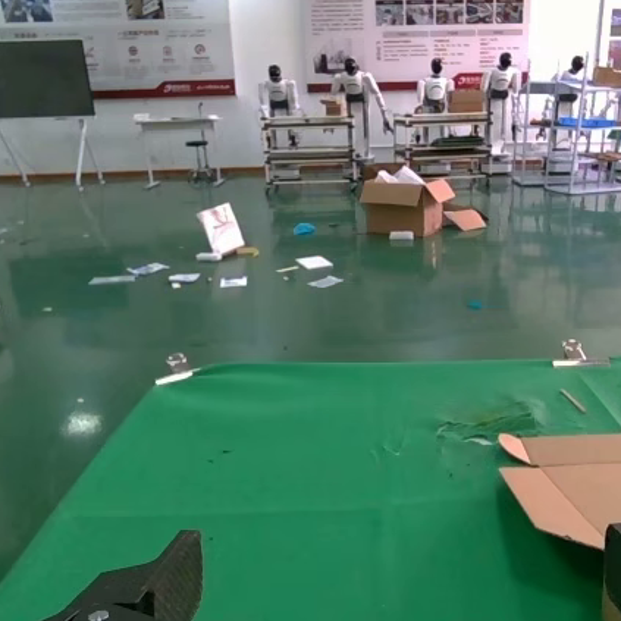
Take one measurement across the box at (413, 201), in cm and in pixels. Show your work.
Real span: about 61.1 cm
Edge pixels: (360, 199), (442, 203)
Span in the image = sqrt((442 - 360)^2 + (203 - 199)^2) = 82 px
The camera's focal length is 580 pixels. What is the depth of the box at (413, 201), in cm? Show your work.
Distance from the camera = focal length * real span / span in the image = 580 * 61.1 / 82 = 432.2 cm
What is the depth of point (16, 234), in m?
4.399
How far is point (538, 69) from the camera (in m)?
5.816
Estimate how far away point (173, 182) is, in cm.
606.2
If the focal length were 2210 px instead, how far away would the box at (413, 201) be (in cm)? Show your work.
Distance from the camera = focal length * real span / span in the image = 2210 * 61.1 / 82 = 1646.7 cm
